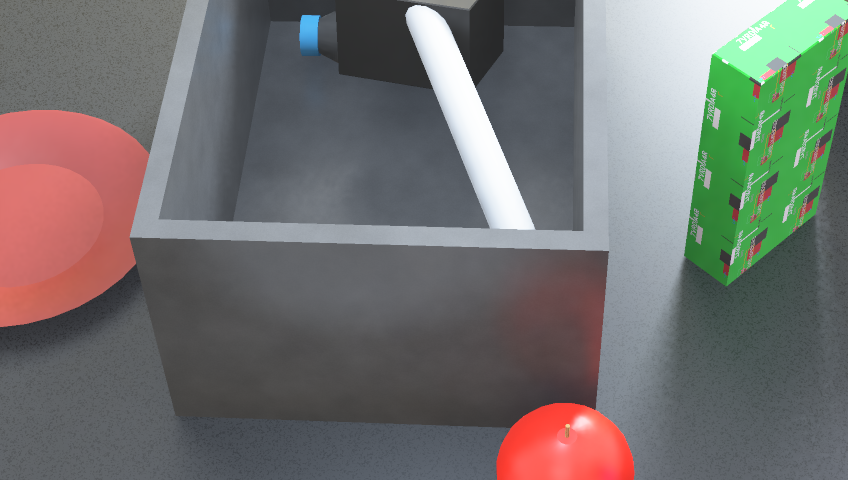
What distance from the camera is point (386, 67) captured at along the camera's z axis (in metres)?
1.096

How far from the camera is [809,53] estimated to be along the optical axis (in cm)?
94.7

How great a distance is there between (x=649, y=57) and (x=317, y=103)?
0.251 meters

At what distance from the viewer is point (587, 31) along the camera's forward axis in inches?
38.55

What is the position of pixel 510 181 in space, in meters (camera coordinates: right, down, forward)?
(0.053, -0.036, 0.984)

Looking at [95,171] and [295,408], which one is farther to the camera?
[95,171]

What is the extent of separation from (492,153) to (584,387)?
6.06 inches

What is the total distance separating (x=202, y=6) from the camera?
1005 mm

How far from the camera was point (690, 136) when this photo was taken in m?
1.155

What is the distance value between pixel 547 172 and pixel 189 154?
0.281m

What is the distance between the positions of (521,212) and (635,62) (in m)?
0.283

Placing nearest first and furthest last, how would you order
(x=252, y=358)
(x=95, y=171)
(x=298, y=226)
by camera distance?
(x=298, y=226) → (x=252, y=358) → (x=95, y=171)

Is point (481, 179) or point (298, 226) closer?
point (298, 226)

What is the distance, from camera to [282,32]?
123.7cm

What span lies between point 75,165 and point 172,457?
0.261 m

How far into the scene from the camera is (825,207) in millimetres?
1107

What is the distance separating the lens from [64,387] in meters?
1.027

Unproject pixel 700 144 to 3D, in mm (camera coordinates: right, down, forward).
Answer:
(171, -59, 1000)

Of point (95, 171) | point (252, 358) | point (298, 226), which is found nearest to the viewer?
point (298, 226)

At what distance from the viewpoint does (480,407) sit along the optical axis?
3.222 ft

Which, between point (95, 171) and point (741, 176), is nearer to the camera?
point (741, 176)

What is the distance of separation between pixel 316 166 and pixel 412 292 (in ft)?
0.865

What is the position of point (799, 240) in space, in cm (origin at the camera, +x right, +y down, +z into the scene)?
(25.2, 0.0, 108.8)
